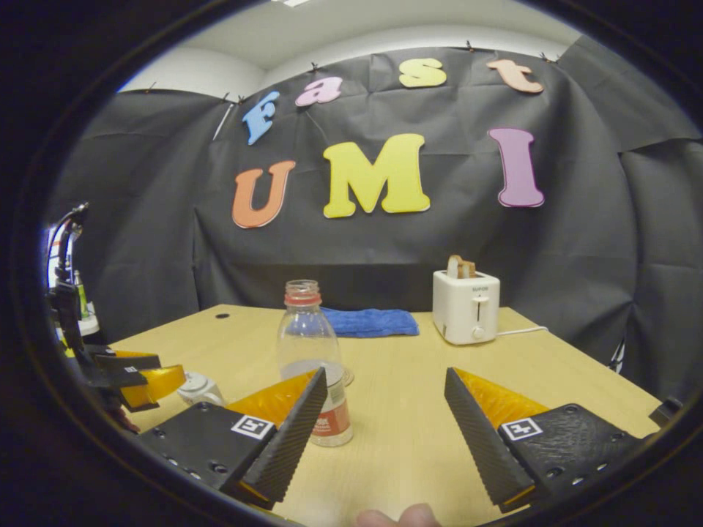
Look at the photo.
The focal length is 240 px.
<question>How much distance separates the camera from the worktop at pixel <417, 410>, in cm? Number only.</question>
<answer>26</answer>
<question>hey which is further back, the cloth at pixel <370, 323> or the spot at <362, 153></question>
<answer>spot at <362, 153></answer>
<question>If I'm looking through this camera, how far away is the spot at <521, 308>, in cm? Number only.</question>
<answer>58</answer>
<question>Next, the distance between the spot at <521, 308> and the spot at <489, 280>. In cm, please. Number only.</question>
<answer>30</answer>
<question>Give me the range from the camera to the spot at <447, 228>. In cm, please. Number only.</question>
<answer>64</answer>
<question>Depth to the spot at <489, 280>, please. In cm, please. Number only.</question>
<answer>44</answer>
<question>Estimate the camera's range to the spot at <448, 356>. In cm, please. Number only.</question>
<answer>41</answer>
